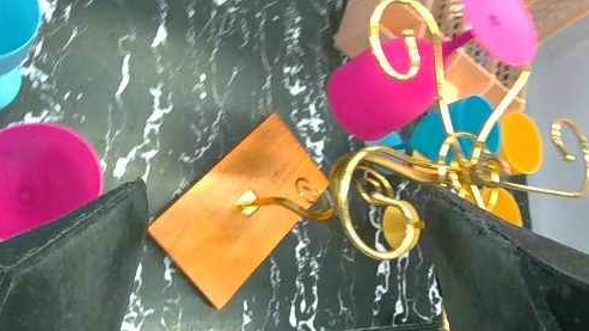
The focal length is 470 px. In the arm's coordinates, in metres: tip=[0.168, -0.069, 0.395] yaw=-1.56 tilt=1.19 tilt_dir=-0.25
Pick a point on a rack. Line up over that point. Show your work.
Rack: pixel (442, 163)
Where the gripper would land: (76, 229)
Offset right in the picture ≈ 0.158 m
Offset up in the picture ≈ 0.037 m
Picture right, in the arm's axes = (cos(yaw), sin(yaw)) = (cos(-1.56), sin(-1.56)) = (0.011, -1.000)
Picture up, in the arm's axes = (-sin(yaw), cos(yaw)) = (1.000, 0.011)
Move = offset right * picture right + offset up * picture up = 0.158 * (0.011, -1.000) + 0.037 * (1.000, 0.011) = (0.039, -0.158) m
New position = tip + move = (0.168, -0.069) + (0.039, -0.158) = (0.207, -0.227) m
Distance to move = sqrt(0.039^2 + (-0.158)^2) = 0.163 m
Lined up to begin with (within 0.02 m)? 0.163 >= 0.02, so no
